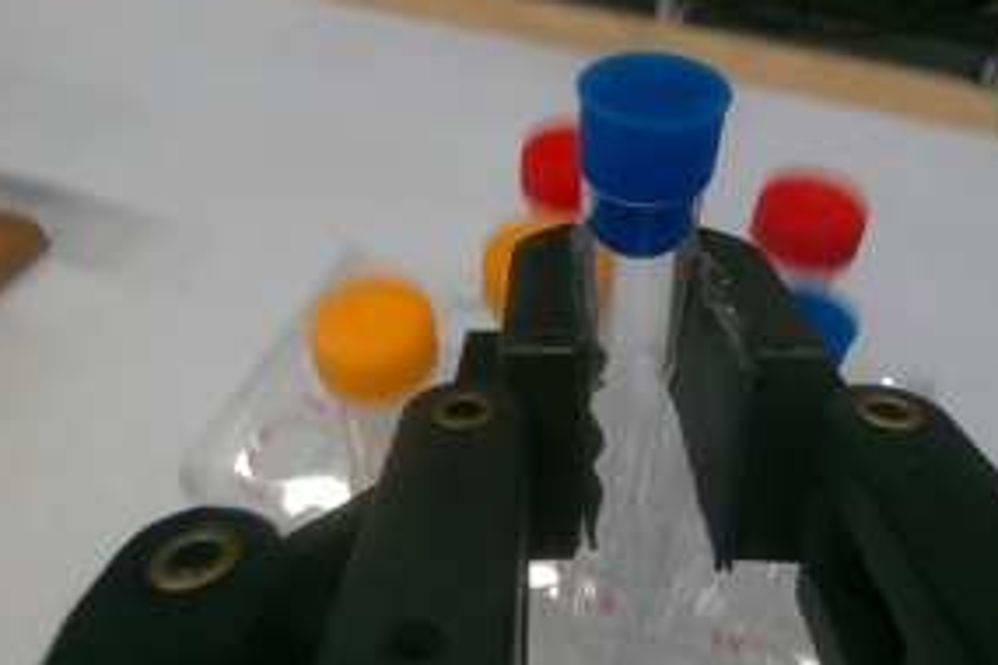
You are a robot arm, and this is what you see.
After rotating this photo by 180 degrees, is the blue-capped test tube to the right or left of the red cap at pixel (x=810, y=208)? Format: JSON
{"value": "right"}
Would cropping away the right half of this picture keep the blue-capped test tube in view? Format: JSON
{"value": "no"}
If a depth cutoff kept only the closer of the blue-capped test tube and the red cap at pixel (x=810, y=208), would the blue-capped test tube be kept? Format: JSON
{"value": "yes"}
